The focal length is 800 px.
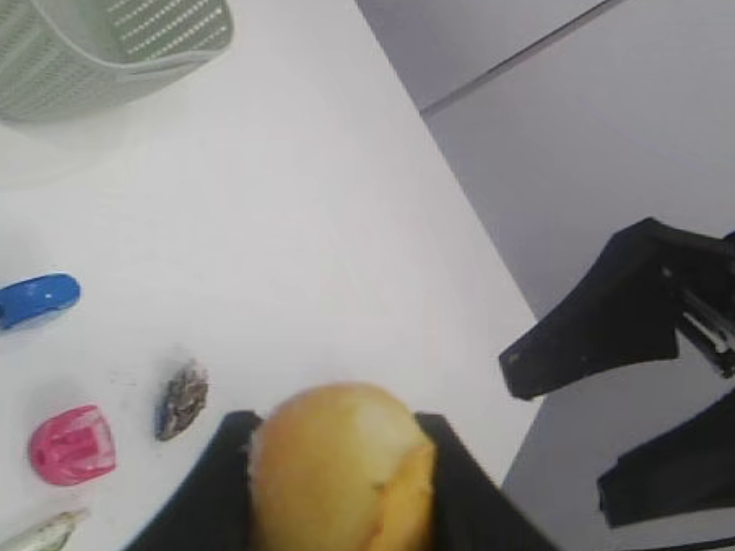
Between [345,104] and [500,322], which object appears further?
[500,322]

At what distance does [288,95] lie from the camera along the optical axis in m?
0.67

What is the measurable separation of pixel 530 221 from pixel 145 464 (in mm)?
666

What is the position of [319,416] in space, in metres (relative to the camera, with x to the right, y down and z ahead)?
(-0.006, 0.017, 0.094)

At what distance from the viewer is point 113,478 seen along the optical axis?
420 millimetres

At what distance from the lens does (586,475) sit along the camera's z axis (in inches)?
44.03

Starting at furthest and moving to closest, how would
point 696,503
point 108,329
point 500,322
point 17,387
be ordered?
point 500,322 → point 108,329 → point 17,387 → point 696,503

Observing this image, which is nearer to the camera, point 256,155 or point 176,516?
point 176,516

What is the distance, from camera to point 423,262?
74.6 cm

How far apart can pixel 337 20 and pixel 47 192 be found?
417 millimetres

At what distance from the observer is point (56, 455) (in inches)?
15.17

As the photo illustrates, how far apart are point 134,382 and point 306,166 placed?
0.27 m

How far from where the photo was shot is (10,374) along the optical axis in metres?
0.40

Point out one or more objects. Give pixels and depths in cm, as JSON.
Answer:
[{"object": "basket", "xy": [44, 46], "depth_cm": 38.7}]

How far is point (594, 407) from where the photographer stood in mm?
1066

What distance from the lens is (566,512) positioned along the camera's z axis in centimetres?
116.2

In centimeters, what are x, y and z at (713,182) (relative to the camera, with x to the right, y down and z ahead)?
(37.1, -10.0, 89.0)

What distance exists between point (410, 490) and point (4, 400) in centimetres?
35.3
